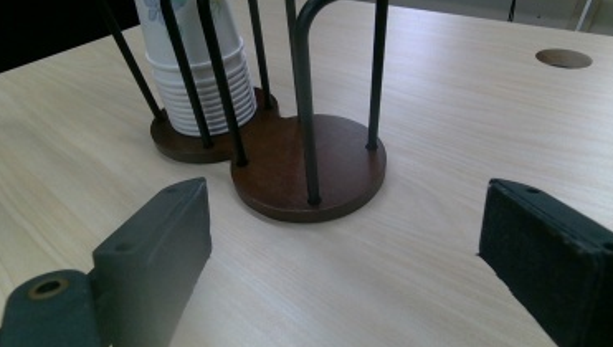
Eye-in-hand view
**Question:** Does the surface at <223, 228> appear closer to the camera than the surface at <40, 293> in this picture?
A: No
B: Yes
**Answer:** A

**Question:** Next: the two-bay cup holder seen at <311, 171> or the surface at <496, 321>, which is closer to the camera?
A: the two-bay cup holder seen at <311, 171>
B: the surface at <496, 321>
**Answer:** B

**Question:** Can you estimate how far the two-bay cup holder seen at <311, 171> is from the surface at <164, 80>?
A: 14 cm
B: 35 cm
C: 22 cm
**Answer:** A

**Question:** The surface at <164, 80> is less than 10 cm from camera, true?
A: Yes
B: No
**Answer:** B

